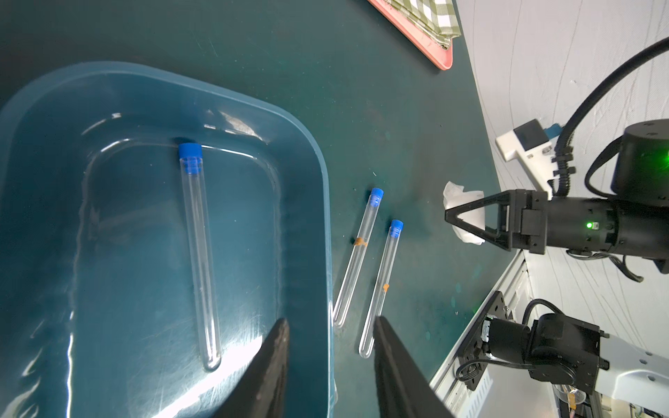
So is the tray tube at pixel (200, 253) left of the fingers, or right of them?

Left.

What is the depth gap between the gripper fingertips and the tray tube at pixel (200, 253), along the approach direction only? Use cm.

8.3 centimetres.

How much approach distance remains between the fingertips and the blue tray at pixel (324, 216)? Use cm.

9.1 centimetres.

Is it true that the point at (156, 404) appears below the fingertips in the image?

Yes.

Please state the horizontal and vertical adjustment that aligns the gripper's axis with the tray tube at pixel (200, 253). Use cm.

Left by 10.1 centimetres; down by 2.7 centimetres.

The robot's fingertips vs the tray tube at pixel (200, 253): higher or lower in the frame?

Lower.

